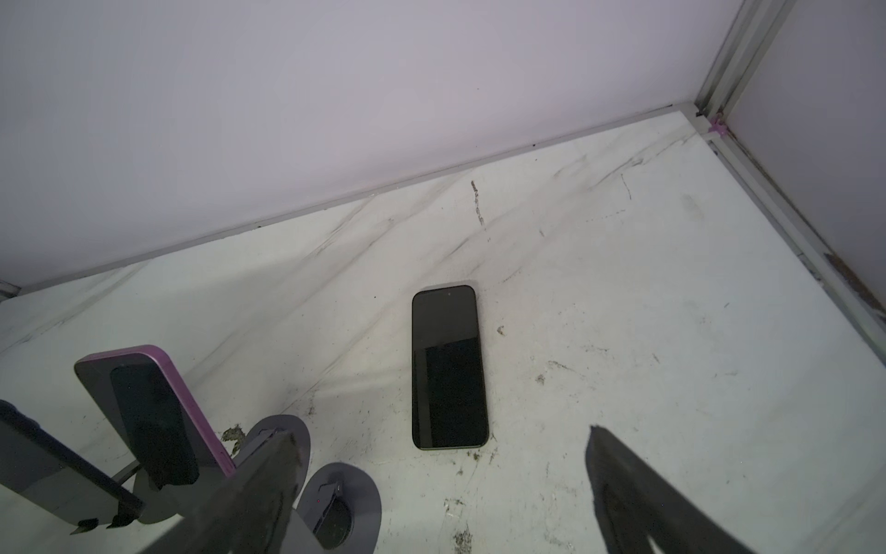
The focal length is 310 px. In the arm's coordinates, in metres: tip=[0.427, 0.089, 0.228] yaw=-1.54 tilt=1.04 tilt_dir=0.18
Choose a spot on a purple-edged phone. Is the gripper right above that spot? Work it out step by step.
Purple-edged phone: pixel (134, 383)
Going straight down, the gripper lands at: (498, 462)
Offset right in the picture ≈ -0.217 m
Offset up in the picture ≈ 0.042 m
Picture right, in the arm's axes = (cos(yaw), sin(yaw)) = (cos(-1.54), sin(-1.54)) = (0.031, -1.000)
Picture up, in the arm's axes = (-sin(yaw), cos(yaw)) = (1.000, 0.031)
Move = offset right × picture right + offset up × picture up = -0.217 × (0.031, -1.000) + 0.042 × (1.000, 0.031) = (0.035, 0.218) m
New position = tip + move = (0.427, 0.089) + (0.035, 0.218) = (0.462, 0.307) m
Length of the move = √(0.035² + 0.218²) = 0.221 m
Lined up (within 0.02 m)? 0.221 ≥ 0.02, so no
